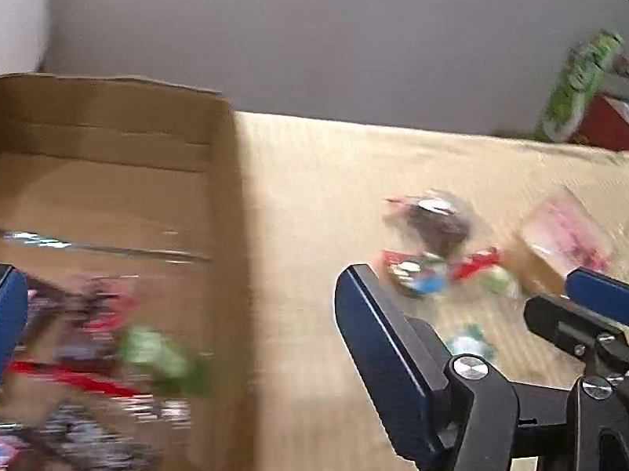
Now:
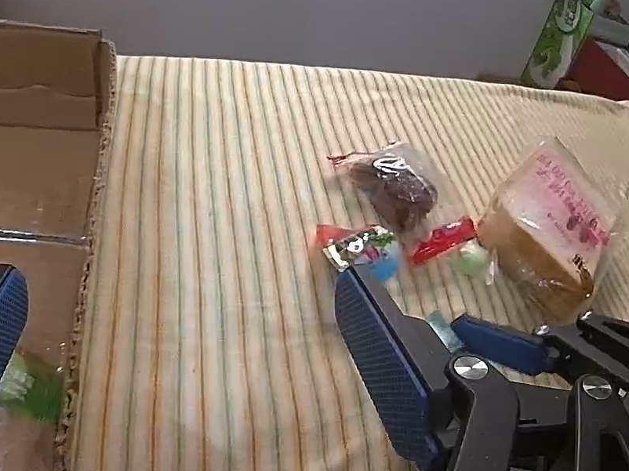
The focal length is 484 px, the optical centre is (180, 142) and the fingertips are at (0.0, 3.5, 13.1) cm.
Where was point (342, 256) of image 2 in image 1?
[403, 274]
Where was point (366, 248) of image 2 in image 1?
[420, 269]
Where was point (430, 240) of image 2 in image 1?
[465, 263]
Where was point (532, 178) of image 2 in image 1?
[545, 216]
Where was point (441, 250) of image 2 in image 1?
[473, 271]
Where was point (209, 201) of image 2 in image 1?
[295, 231]
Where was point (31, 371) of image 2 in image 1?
[184, 357]
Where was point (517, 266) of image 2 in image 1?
[533, 285]
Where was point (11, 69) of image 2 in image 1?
[137, 116]
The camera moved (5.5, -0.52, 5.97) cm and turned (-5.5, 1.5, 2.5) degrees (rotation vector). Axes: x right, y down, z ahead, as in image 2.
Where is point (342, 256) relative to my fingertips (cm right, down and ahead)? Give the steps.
Match in image 1: (403, 274)
Lens distortion: too large to triangulate
Depth by eye ~ 20.4 cm
Right of the camera ~ 7.3 cm
Down from the camera ~ 5.1 cm
Offset = (right, down, depth) - fingertips = (7.3, 5.1, 20.4) - (0.0, 3.5, 13.1) = (7.3, 1.6, 7.3) cm
Between the fingers? no
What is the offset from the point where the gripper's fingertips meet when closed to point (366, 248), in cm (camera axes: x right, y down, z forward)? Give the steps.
Match in image 1: (420, 269)
Lens distortion: too large to triangulate
Depth by eye ~ 20.7 cm
Right of the camera ~ 8.5 cm
Down from the camera ~ 4.9 cm
Offset = (right, down, depth) - fingertips = (8.5, 4.9, 20.7) - (0.0, 3.5, 13.1) = (8.5, 1.4, 7.6) cm
Between the fingers? no
